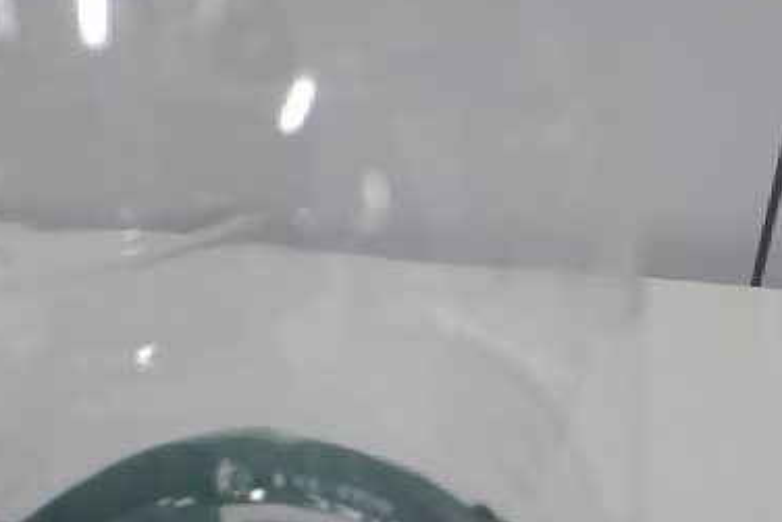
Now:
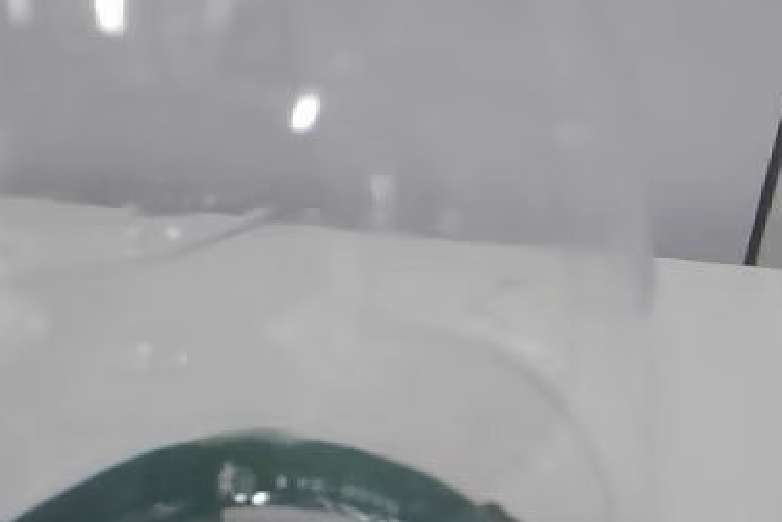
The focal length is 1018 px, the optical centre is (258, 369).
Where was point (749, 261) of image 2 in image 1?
[754, 283]
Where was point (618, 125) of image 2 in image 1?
[645, 177]
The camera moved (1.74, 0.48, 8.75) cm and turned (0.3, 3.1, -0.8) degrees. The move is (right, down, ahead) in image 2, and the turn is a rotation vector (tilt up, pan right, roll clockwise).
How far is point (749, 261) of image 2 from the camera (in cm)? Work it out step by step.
In image 1: (754, 283)
Lens distortion: small
With the camera's turn undone = (754, 283) rotated by (-0.3, -3.1, 0.8) degrees = (688, 297)
Parallax in x = 688 − 749 = -61 px
Pixels from centre = 688 − 258 = 430 px
Depth = (focal length × move right − pixels from centre × move ahead) ÷ parallax = (1018 × 1.74 − 430 × 8.75) ÷ (-61) = (1771.32 − 3762.5) ÷ (-61) = -1991.18 ÷ (-61) = 32.6 cm
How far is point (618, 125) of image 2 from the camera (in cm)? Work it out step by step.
In image 1: (645, 177)
Lens distortion: small
With the camera's turn undone = (645, 177) rotated by (-0.3, -3.1, 0.8) degrees = (585, 191)
Parallax in y = 191 − 125 = 66 px
Pixels from centre = 191 − 369 = -178 px
Depth = (focal length × move down − pixels from centre × move ahead) ÷ parallax = (1018 × 0.48 − (-178) × 8.75) ÷ 66 = (488.64 − (-1557.5)) ÷ 66 = 2046.14 ÷ 66 = 31.0 cm
